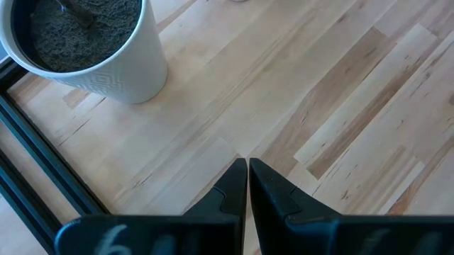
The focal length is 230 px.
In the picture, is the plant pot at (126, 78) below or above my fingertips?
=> above
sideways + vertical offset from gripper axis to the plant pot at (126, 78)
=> 113 mm to the left; 26 mm up
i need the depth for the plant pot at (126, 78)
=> 229 mm
